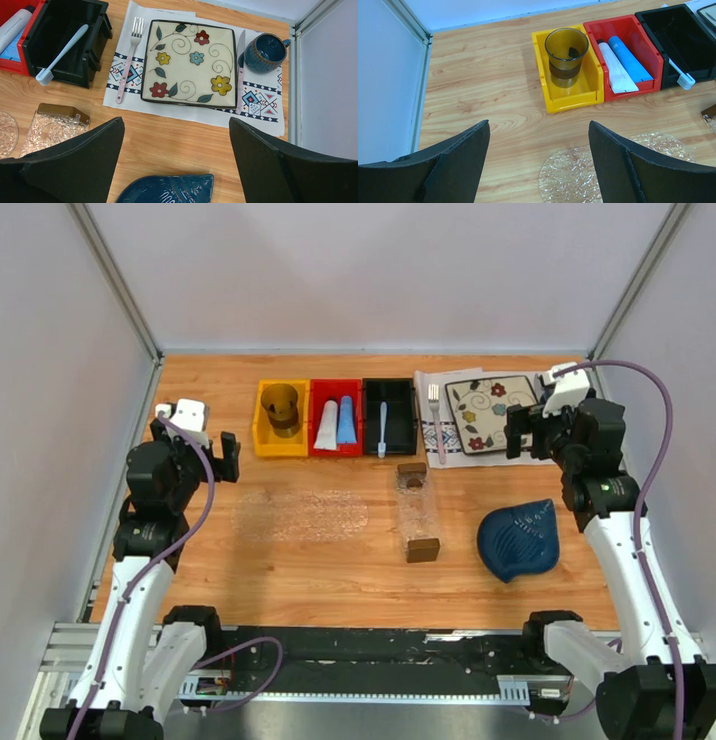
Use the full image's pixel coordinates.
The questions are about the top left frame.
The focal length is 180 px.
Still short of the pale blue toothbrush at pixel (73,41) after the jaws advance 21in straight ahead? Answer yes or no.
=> no
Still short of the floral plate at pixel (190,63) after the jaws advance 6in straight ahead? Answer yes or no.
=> yes
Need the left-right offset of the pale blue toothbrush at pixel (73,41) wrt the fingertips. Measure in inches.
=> 8.8 left
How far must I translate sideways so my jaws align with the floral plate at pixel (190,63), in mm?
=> 36 right
